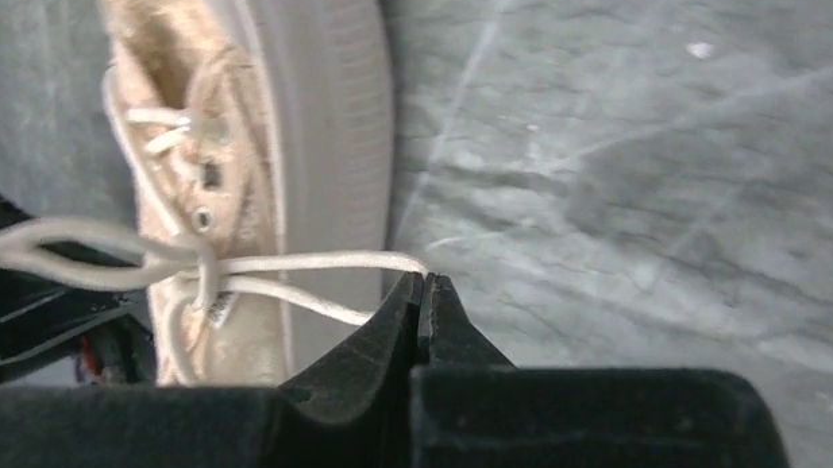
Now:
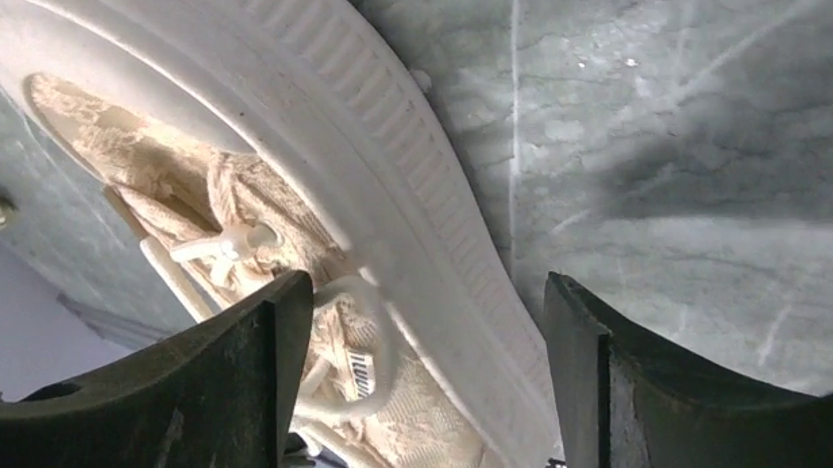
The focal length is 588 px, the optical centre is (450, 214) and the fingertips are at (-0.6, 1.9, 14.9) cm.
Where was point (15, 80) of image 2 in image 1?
out of view
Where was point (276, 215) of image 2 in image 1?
[237, 115]
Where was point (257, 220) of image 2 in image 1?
[218, 114]
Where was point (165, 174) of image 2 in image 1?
[160, 53]
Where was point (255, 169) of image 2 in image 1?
[245, 69]
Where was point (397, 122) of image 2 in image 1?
[366, 100]
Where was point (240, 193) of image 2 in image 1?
[222, 83]
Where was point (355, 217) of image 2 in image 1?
[296, 147]
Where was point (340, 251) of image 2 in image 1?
[271, 168]
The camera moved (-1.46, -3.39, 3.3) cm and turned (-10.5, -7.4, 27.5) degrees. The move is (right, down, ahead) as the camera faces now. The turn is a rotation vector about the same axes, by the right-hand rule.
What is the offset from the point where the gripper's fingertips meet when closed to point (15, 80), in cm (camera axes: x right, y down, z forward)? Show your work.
Same point in image 1: out of view, so can't triangulate
Depth: about 13.6 cm
Right of the camera = (x - centre x) * depth / focal length = (15 - 450) * 13.6 / 588 = -10.1 cm
Down from the camera = (y - centre y) * depth / focal length = (80 - 214) * 13.6 / 588 = -3.1 cm
Offset = (right, down, depth) - fingertips = (-10.1, -3.1, 13.6) - (-0.6, 1.9, 14.9) = (-9.5, -5.0, -1.3) cm
Between the fingers? no
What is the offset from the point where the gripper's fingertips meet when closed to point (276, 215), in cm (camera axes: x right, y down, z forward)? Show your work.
Same point in image 1: (237, 115)
Lens distortion: small
Corrected for the turn = (237, 115) rotated by (10.5, 7.4, -27.5) degrees = (265, 103)
Parallax in y = 103 - 215 = -112 px
Pixels from centre = 103 - 214 = -111 px
Depth = (focal length * move down - pixels from centre * move ahead) / parallax = (588 * (-3.39) - (-111) * 3.3) / (-112) = (-1993.32 - (-366.3)) / (-112) = -1627.02 / (-112) = 14.5 cm
Right of the camera = (x - centre x) * depth / focal length = (276 - 450) * 14.5 / 588 = -4.3 cm
Down from the camera = (y - centre y) * depth / focal length = (215 - 214) * 14.5 / 588 = 0.0 cm
Offset = (right, down, depth) - fingertips = (-4.3, 0.0, 14.5) - (-0.6, 1.9, 14.9) = (-3.7, -1.9, -0.4) cm
Between the fingers? maybe
